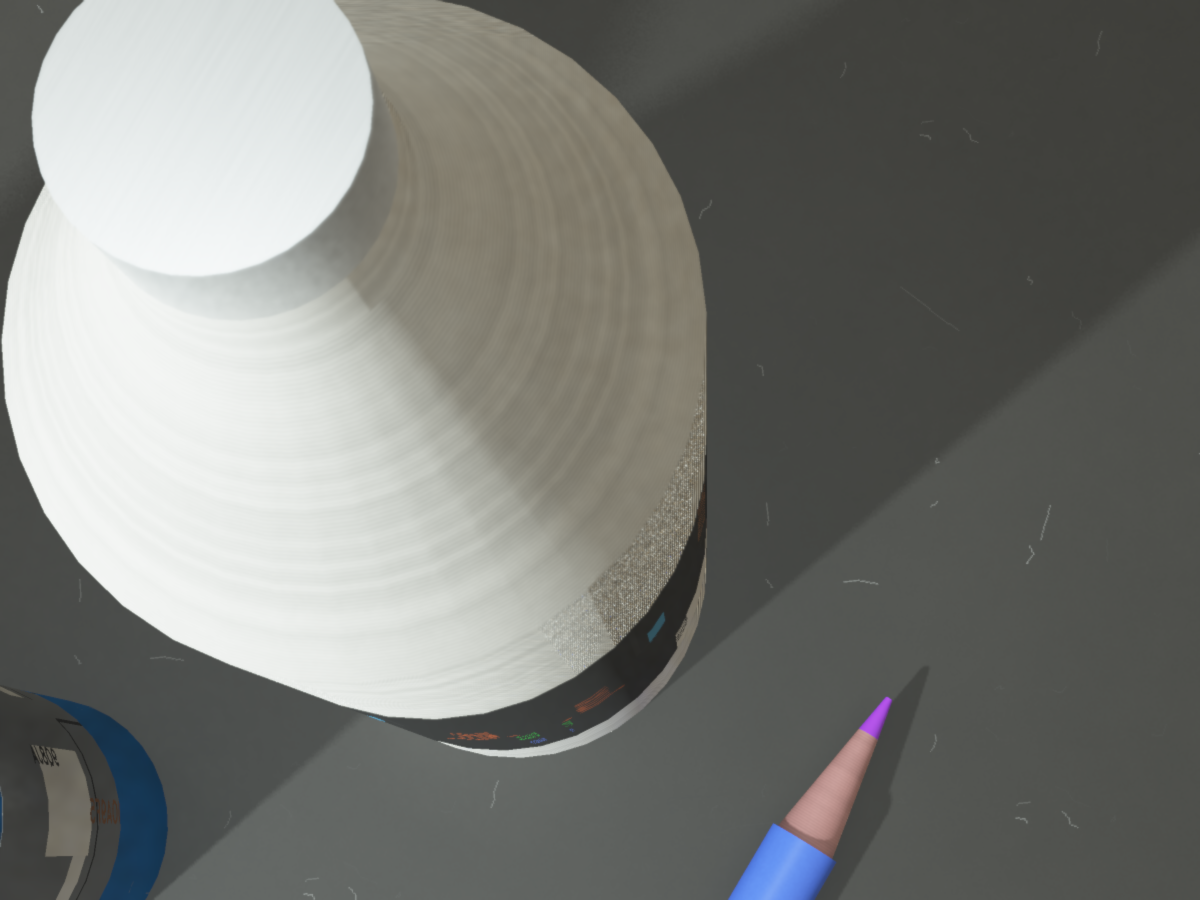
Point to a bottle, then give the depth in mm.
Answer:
[367,359], 209 mm

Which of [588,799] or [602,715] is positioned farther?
[588,799]

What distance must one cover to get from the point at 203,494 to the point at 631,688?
19.7 cm

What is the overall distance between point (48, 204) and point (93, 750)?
21.5cm

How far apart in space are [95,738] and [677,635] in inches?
5.07

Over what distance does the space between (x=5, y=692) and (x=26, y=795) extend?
0.133 ft

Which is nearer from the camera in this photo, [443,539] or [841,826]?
[443,539]

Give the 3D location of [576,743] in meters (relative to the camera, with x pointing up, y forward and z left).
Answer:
(-0.066, 0.467, 0.005)

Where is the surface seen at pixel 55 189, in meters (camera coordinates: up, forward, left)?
(0.023, 0.182, 0.047)

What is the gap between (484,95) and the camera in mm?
230

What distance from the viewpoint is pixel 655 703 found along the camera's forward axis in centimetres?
48.0

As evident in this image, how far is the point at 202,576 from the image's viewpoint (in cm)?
23.9

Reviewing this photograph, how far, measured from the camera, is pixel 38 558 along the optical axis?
0.49 m

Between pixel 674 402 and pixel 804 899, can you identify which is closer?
pixel 674 402

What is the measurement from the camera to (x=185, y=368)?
0.21 meters

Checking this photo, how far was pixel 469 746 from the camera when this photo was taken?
0.43m

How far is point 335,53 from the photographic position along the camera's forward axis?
0.18 meters

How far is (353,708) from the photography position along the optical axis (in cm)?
32.8
